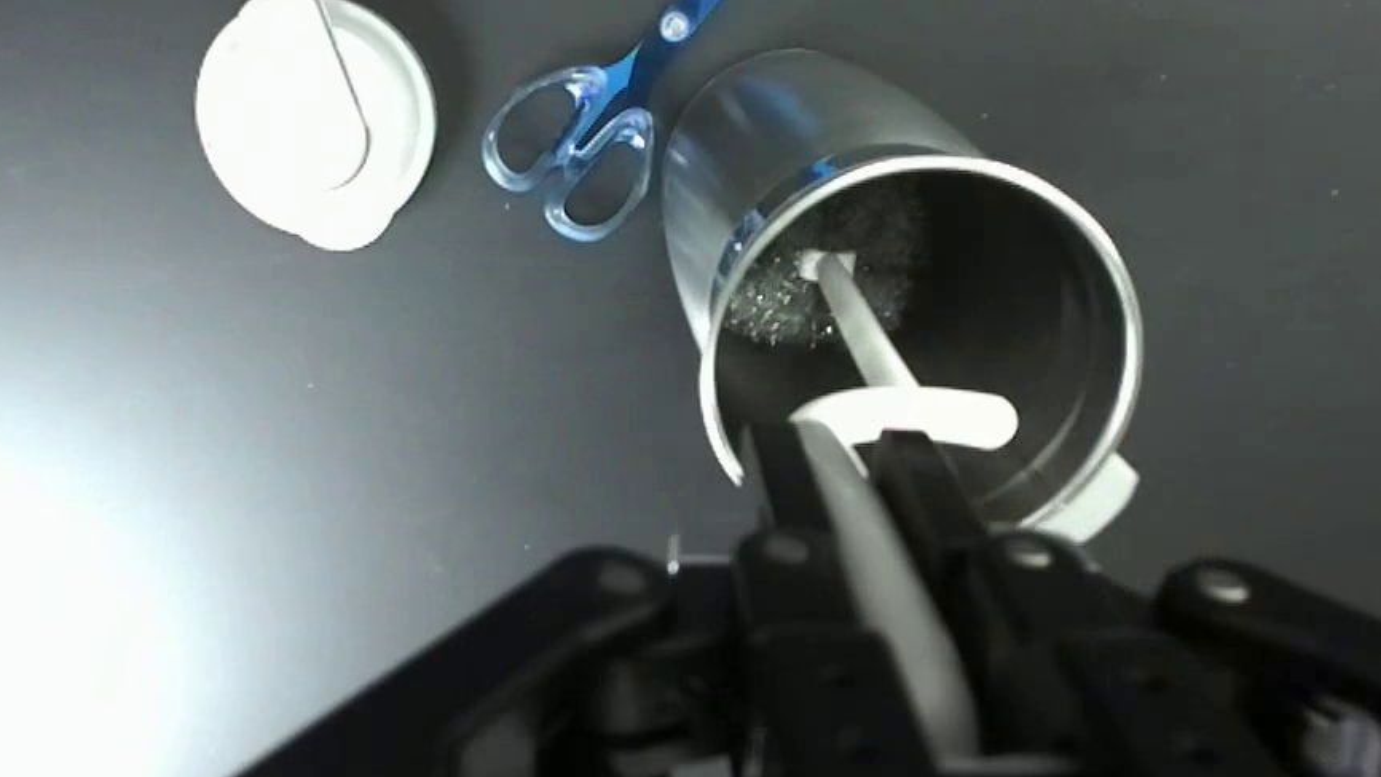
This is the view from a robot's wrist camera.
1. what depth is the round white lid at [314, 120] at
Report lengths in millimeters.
Approximately 429 mm.
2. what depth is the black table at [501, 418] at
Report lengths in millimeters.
Approximately 483 mm.
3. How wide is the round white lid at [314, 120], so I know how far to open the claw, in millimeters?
Maybe 88 mm.
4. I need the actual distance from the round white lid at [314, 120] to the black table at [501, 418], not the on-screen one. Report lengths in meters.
approx 0.139 m
